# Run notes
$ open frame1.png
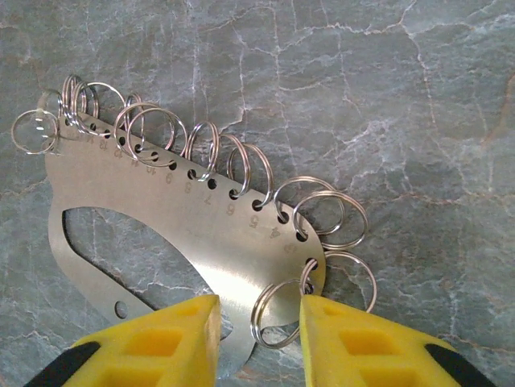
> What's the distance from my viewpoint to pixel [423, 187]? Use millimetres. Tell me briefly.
Depth: 92 millimeters.
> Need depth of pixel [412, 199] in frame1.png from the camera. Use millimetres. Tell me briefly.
That's 93 millimeters.
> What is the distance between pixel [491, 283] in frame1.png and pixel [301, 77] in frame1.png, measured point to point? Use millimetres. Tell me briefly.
roughly 83 millimeters
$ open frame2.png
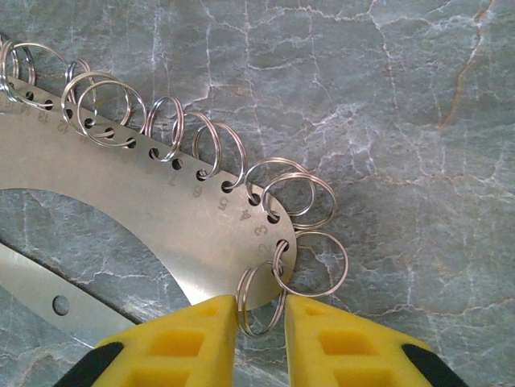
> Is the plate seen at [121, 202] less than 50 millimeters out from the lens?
No
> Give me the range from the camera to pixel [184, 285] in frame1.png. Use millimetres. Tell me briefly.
Somewhere near 126 millimeters.
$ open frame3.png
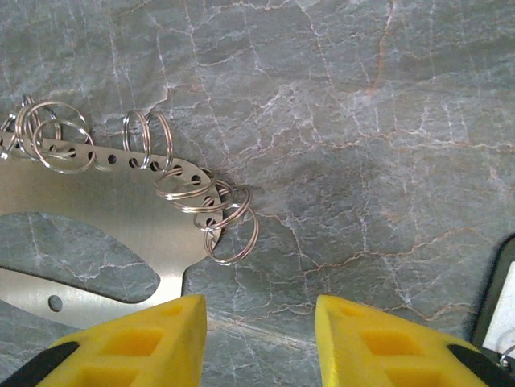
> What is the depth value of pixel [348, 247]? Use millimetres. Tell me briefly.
Depth: 112 millimeters.
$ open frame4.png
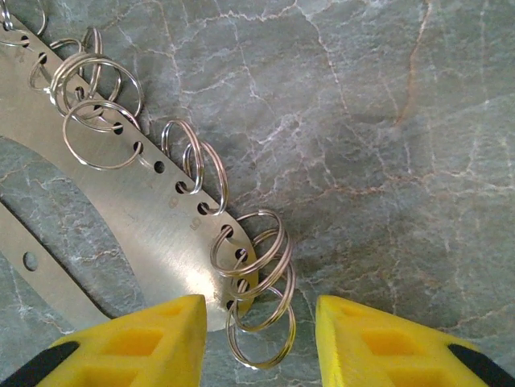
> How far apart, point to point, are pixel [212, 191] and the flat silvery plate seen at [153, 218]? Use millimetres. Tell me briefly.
I'd say 24 millimeters.
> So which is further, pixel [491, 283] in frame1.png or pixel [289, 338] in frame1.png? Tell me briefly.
It's pixel [289, 338] in frame1.png.
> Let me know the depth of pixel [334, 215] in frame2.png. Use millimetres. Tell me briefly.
Close to 102 millimeters.
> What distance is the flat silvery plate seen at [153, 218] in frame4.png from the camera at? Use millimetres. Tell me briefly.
Around 107 millimeters.
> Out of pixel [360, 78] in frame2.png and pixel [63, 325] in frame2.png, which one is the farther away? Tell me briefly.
Pixel [63, 325] in frame2.png is more distant.
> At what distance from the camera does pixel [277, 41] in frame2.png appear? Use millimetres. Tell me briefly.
The camera is 106 millimeters from pixel [277, 41] in frame2.png.
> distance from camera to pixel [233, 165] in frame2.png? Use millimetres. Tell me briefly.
109 millimeters or so.
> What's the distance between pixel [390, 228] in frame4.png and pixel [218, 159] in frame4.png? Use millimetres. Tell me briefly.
About 54 millimeters apart.
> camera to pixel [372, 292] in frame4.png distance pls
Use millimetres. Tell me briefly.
It's 88 millimeters away.
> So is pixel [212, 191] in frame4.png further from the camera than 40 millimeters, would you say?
Yes
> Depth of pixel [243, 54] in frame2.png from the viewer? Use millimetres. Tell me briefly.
Its depth is about 109 millimeters.
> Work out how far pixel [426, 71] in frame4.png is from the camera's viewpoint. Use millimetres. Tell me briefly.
Maybe 79 millimeters.
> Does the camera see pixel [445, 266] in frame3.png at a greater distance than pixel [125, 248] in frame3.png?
No
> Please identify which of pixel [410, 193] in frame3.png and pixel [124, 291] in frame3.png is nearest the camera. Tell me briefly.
Closer: pixel [410, 193] in frame3.png
